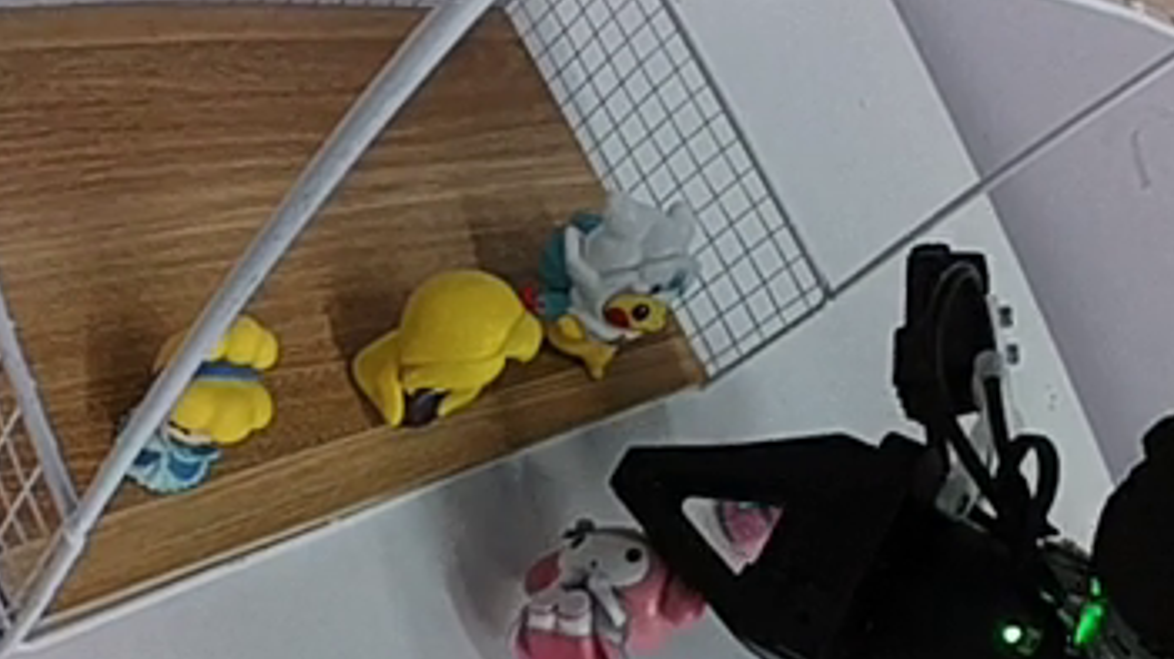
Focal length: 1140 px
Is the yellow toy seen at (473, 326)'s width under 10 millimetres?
no
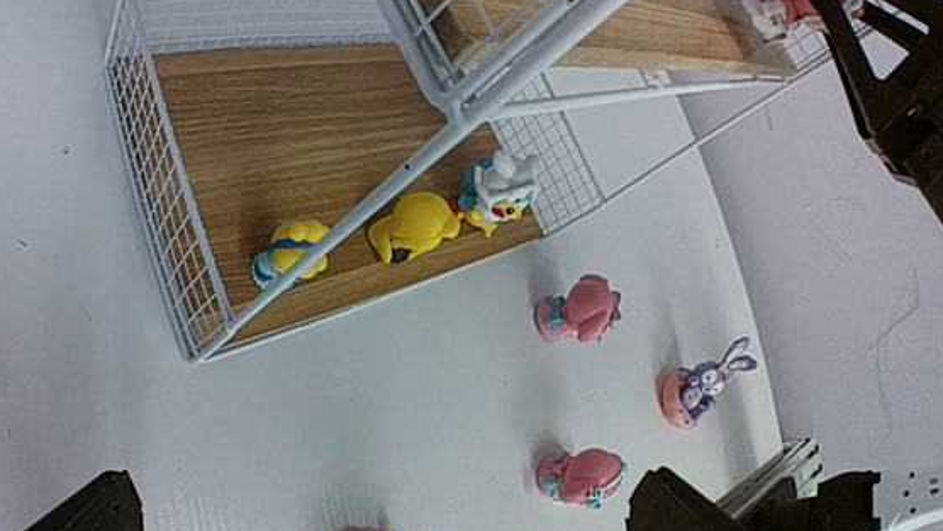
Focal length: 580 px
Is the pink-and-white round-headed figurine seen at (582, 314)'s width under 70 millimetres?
yes
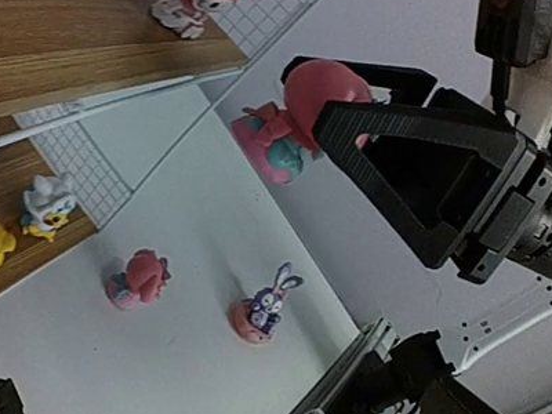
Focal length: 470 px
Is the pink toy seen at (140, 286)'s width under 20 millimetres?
no
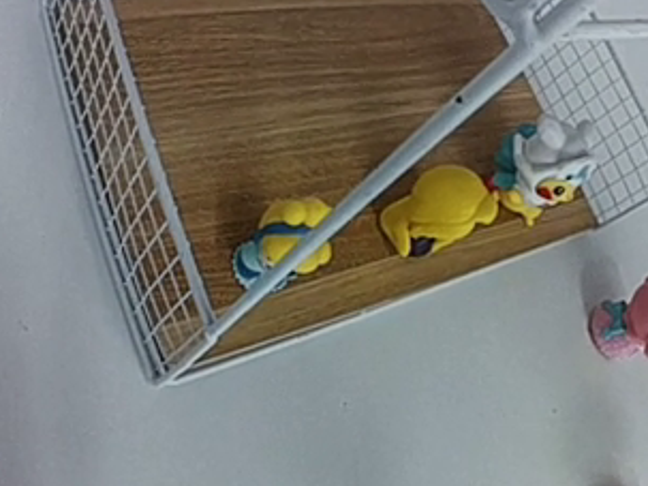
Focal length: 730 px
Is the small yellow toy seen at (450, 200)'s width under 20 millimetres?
no
